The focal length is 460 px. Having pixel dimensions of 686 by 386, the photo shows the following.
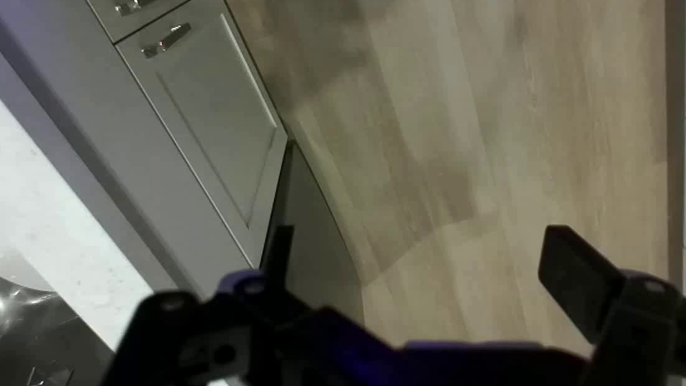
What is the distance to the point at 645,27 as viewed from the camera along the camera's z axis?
4.070ft

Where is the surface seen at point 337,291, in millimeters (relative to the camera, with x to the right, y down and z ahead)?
(-17, 282, 1297)

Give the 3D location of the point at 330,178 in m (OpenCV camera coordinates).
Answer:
(-0.041, -0.048, 1.492)

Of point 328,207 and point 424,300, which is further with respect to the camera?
point 424,300

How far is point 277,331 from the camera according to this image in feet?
0.309

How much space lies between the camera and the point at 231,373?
116 mm

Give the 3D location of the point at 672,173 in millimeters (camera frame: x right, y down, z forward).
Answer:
(1025, -61, 1447)

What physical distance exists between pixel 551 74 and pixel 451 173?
403 mm

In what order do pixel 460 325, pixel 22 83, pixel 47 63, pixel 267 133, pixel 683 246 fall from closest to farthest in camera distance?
1. pixel 22 83
2. pixel 47 63
3. pixel 267 133
4. pixel 683 246
5. pixel 460 325

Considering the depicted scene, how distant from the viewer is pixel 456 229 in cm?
158.8

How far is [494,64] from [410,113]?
0.268 m

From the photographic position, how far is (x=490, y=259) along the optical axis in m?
1.654

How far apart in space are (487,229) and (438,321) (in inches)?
18.07

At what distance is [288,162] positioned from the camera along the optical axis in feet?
4.018

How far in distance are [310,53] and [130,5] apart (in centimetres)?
68.2

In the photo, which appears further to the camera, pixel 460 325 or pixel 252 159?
pixel 460 325

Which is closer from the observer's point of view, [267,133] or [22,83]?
[22,83]

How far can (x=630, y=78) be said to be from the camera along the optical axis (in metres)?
1.314

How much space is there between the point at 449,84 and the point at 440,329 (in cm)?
100.6

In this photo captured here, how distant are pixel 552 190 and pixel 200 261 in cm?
125.9

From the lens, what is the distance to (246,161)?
93.8 cm

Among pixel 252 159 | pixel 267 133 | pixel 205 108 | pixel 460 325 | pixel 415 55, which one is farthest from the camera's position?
pixel 460 325

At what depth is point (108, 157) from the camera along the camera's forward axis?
488mm
